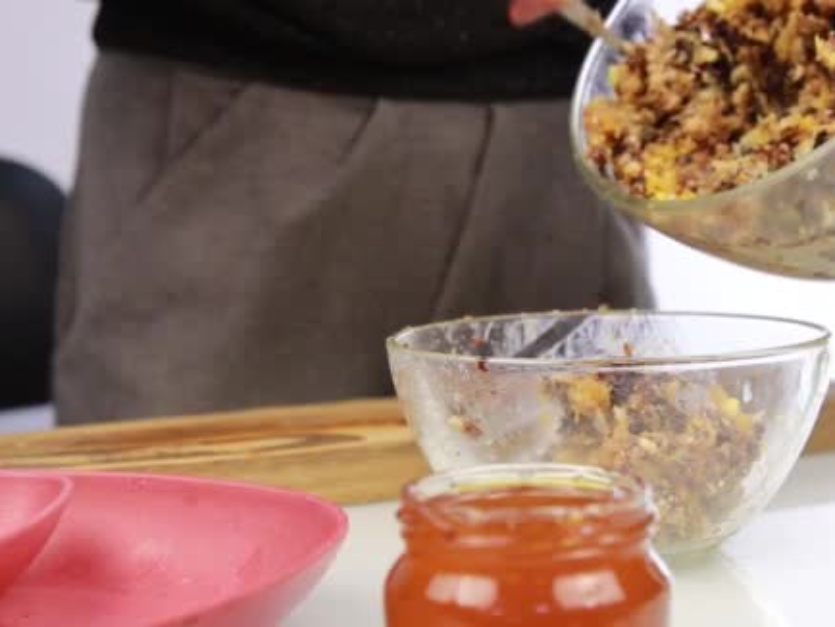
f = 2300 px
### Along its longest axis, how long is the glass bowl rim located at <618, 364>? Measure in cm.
Best guess, 18.9 cm.

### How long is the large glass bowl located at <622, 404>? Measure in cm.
Probably 17.6 cm.

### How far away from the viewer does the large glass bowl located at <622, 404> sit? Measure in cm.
Looks like 94.0 cm.

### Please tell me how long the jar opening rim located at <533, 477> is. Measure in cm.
8.4 cm, roughly.

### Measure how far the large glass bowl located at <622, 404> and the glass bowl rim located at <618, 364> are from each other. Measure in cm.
That's roughly 2.0 cm.

